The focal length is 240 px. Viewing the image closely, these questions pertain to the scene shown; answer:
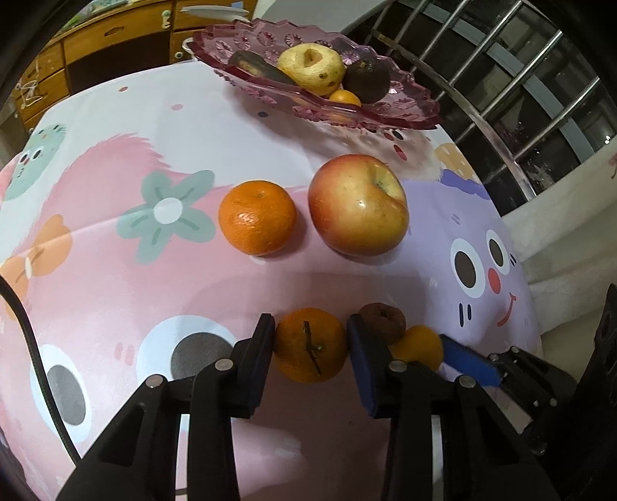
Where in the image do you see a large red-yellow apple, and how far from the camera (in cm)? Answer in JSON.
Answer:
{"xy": [358, 204], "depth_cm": 11.5}

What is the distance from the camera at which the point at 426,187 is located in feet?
0.77

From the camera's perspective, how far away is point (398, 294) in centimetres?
16.8

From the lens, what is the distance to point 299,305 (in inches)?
5.63

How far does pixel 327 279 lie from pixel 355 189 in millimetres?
63

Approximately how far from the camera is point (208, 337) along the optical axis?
0.12 m

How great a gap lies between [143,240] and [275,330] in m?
0.10

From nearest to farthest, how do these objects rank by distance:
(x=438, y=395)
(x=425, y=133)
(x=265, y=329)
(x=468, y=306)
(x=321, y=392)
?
(x=438, y=395), (x=265, y=329), (x=321, y=392), (x=468, y=306), (x=425, y=133)

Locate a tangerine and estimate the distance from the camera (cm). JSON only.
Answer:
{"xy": [257, 218], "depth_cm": 11.8}

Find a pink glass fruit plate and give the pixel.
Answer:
(408, 114)

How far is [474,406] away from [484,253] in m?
0.25

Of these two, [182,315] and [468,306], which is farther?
[468,306]

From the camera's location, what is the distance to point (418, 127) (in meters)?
0.15

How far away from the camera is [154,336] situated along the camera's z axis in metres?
0.11

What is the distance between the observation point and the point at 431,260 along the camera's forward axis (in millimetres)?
193

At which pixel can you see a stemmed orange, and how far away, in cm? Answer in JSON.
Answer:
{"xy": [310, 347], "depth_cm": 10.2}

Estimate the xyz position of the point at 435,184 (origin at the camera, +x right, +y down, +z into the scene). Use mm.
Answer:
(152, -93, 244)

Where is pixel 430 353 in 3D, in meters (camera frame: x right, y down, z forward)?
(0.076, 0.056, 0.124)

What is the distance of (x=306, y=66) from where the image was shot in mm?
180

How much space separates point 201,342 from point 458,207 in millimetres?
298

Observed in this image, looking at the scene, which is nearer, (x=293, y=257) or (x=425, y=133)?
(x=293, y=257)
